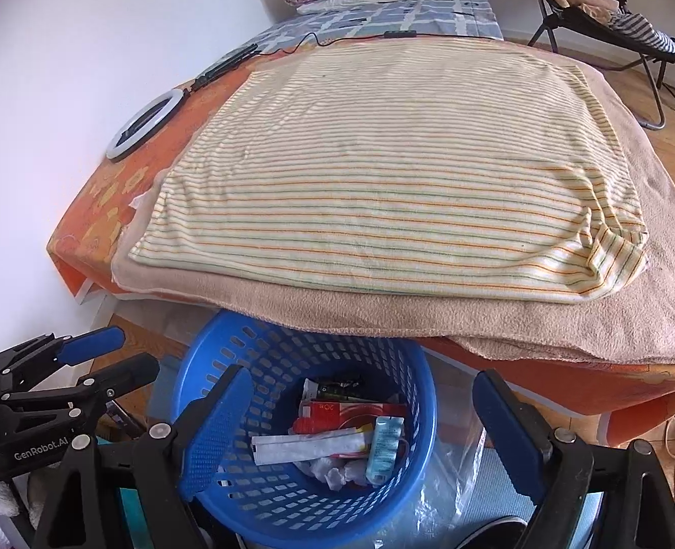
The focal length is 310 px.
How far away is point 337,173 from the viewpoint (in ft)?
0.890

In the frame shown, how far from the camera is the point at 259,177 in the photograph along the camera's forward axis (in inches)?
11.80

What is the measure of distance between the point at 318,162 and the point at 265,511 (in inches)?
13.52

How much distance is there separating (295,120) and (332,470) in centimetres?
45.7

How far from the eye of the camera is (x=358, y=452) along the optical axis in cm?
35.3

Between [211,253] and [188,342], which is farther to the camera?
[188,342]

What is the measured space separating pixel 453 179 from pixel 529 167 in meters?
0.074

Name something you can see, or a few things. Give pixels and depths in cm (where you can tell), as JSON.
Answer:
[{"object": "teal packet", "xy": [385, 446], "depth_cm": 34.6}, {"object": "blue perforated basket", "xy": [266, 507], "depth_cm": 24.0}, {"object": "clear plastic bag", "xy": [437, 511]}, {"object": "beige blanket", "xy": [508, 329], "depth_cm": 17.2}, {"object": "long white wrapper", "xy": [306, 449], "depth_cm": 33.6}, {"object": "red packet", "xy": [351, 410], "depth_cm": 38.8}]

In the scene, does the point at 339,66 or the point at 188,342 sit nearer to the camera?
the point at 339,66

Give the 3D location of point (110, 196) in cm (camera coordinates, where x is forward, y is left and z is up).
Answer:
(46.2, 43.2, 14.9)

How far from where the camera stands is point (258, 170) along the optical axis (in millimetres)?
307

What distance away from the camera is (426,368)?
0.223m

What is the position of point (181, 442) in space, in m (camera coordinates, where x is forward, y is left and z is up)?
(0.066, 0.042, -0.044)

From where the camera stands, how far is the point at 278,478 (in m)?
0.335

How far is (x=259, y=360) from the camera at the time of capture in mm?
368

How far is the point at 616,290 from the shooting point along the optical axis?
0.155 meters

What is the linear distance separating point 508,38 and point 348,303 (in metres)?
1.839

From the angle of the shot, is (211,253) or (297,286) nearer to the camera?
(297,286)
